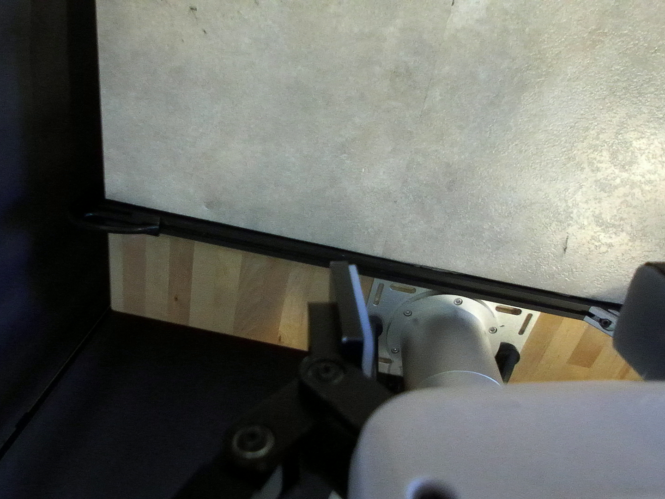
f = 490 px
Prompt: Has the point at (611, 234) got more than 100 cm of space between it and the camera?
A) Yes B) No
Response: B

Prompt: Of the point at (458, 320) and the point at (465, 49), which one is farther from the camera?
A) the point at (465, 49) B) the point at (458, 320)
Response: B

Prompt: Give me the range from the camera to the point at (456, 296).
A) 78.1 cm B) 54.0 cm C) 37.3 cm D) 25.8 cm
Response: B

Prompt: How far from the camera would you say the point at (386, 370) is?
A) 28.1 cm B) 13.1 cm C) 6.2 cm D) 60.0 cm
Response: D

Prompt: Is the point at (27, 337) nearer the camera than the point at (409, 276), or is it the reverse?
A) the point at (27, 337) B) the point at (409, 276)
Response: B

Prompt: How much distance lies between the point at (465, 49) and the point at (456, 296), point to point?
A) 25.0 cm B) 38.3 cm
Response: A

